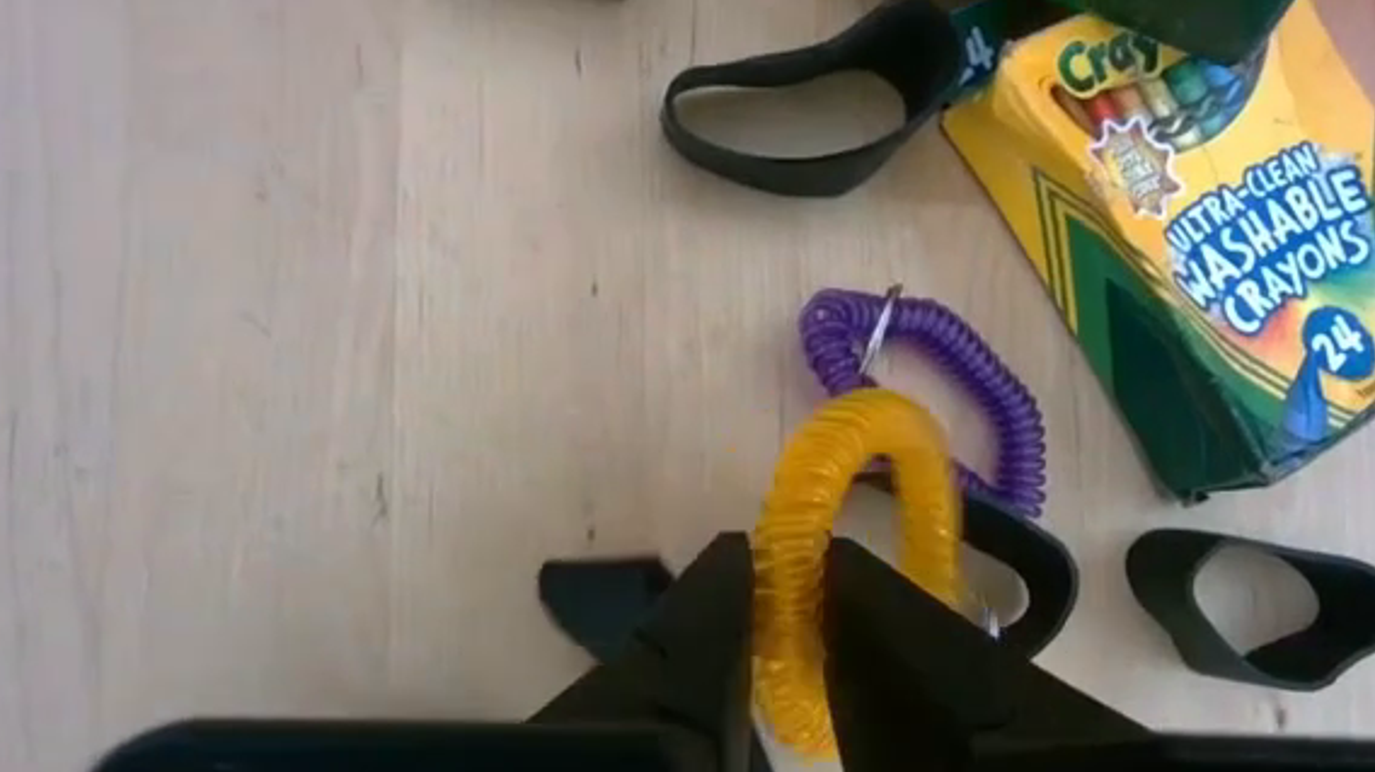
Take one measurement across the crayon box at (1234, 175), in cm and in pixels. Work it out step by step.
Actual span: about 7.6 cm
Endpoints: (1049, 290), (1363, 95)
Apparent span = sqrt((1363 - 1049)^2 + (290 - 95)^2) = 370 px
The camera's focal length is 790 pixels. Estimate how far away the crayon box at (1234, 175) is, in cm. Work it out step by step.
Depth = focal length * actual span / apparent span = 790 * 7.6 / 370 = 16.2 cm
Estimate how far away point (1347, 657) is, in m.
0.16
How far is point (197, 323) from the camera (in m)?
0.14
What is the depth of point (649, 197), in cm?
15.9
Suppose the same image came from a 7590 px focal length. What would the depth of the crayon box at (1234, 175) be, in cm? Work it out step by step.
Depth = focal length * actual span / apparent span = 7590 * 7.6 / 370 = 155.9 cm
